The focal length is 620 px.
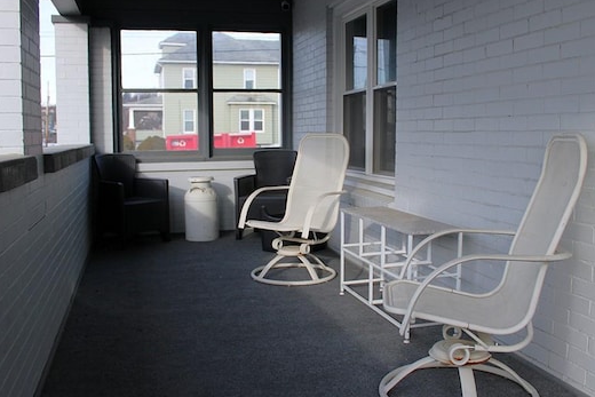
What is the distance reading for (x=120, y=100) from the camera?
697 cm

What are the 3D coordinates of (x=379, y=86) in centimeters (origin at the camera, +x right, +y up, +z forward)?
(66, 90, 497)

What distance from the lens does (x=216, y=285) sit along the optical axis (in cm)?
468

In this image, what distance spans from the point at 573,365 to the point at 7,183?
7.79ft

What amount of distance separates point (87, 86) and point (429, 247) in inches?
182

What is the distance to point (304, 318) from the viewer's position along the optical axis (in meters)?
3.82

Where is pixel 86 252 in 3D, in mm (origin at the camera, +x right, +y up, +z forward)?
(-1877, -477, 5549)

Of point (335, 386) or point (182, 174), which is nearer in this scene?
point (335, 386)

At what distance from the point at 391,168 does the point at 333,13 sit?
73.8 inches

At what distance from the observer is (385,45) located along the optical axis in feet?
16.2

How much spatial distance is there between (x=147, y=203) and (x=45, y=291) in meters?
3.32

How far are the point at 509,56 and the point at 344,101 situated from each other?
284 centimetres

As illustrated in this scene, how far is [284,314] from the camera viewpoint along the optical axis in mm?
3917

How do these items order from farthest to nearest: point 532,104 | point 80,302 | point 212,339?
point 80,302, point 212,339, point 532,104

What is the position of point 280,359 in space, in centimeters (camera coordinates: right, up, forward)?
(-8, -81, 313)

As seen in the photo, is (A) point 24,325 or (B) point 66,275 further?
(B) point 66,275

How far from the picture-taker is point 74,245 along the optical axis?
459cm

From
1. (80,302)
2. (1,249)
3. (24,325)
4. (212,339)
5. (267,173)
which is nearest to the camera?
(1,249)

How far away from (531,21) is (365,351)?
183 centimetres

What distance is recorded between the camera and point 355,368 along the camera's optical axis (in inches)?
118

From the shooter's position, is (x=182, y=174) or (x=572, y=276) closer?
(x=572, y=276)

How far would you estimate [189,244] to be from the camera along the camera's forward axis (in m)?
6.46

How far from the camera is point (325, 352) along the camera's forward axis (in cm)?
322
